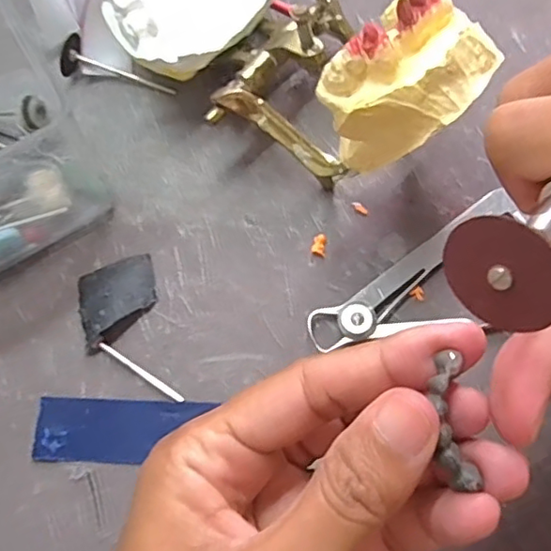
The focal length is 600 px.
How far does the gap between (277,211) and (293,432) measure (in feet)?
0.339

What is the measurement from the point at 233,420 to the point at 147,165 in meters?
0.128

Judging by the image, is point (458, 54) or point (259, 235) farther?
point (259, 235)

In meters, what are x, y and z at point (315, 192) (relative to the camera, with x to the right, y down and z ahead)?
(0.016, -0.032, 0.234)

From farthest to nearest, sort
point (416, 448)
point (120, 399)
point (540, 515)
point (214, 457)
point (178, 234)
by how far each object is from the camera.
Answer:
point (178, 234) > point (120, 399) > point (540, 515) > point (214, 457) > point (416, 448)

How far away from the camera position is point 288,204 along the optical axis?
233 millimetres

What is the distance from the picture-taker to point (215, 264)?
227mm

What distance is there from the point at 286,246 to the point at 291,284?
16 millimetres

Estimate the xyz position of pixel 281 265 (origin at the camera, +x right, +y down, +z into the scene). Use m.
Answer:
(0.003, -0.004, 0.225)

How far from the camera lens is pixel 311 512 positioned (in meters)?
0.128

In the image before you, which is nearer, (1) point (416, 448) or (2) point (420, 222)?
(1) point (416, 448)

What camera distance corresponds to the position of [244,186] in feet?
0.780

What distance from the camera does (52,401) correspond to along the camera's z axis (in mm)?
213

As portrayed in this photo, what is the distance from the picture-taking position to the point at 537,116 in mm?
134

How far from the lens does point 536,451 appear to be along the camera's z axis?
0.193 meters

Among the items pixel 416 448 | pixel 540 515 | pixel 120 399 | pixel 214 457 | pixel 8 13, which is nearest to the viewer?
pixel 416 448

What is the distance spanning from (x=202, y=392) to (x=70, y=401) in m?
0.045

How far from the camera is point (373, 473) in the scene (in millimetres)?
131

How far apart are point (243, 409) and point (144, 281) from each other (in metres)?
0.086

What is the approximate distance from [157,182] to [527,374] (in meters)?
0.163

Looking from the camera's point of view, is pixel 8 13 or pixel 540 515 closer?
pixel 540 515

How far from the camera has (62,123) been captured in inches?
9.98

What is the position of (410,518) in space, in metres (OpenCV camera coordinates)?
(0.035, 0.063, 0.150)
